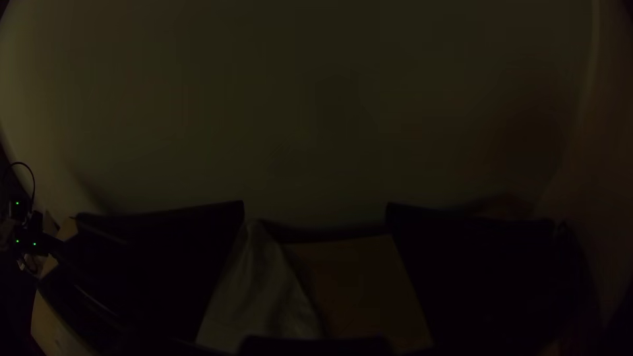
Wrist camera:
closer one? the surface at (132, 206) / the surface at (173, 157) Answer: The surface at (173, 157).
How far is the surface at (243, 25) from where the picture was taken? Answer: Roughly 18.0 centimetres.
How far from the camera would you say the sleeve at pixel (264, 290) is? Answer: Roughly 25.0 centimetres.
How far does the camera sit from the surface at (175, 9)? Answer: Roughly 16.2 centimetres.
